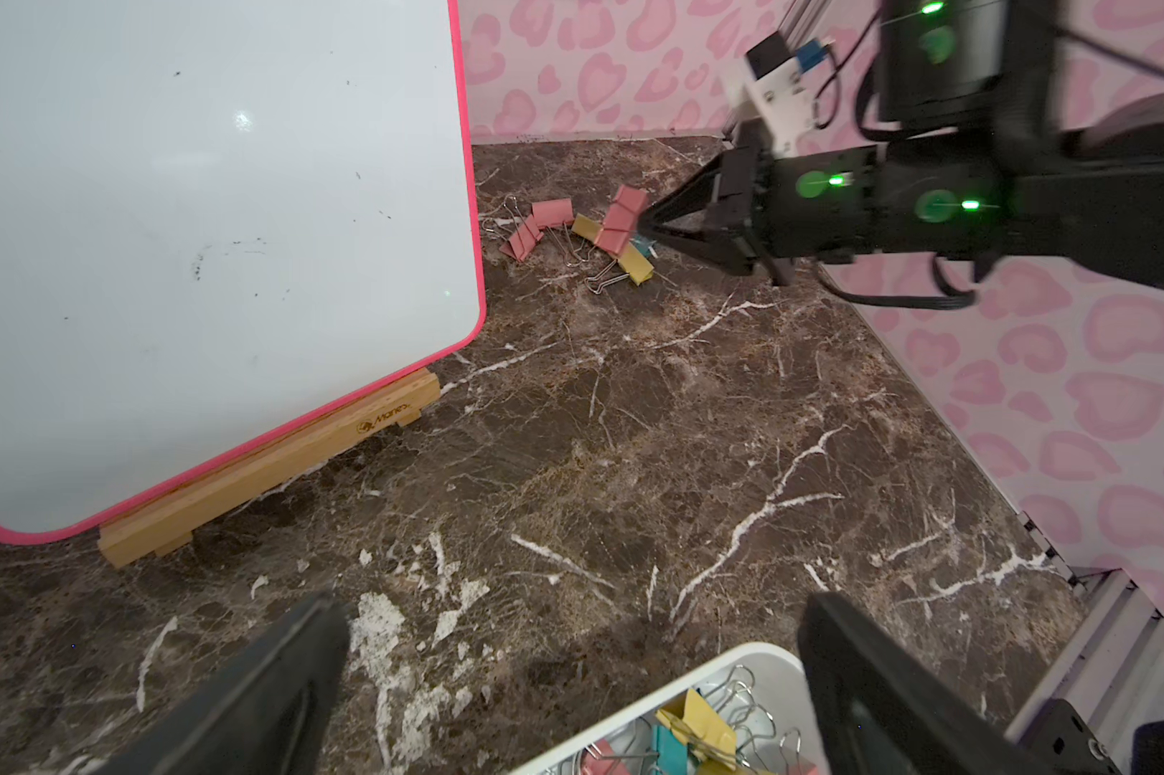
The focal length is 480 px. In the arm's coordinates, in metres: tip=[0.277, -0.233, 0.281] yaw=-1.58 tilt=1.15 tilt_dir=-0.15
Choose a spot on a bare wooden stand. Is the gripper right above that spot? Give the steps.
Bare wooden stand: pixel (155, 528)
Going straight down, the gripper lands at: (447, 704)
Offset right in the picture ≈ -0.167 m
Offset up in the picture ≈ 0.066 m
Picture right, in the arm's axes = (cos(yaw), sin(yaw)) = (cos(-1.58), sin(-1.58)) = (-0.009, -1.000)
Picture up, in the arm's axes = (-sin(yaw), cos(yaw)) = (1.000, -0.009)
Move = offset right × picture right + offset up × picture up = -0.167 × (-0.009, -1.000) + 0.066 × (1.000, -0.009) = (0.068, 0.166) m
New position = tip + move = (0.277, -0.233) + (0.068, 0.166) = (0.345, -0.067) m
Length of the move = √(0.068² + 0.166²) = 0.179 m
Lined up (within 0.02 m)? 0.179 ≥ 0.02, so no
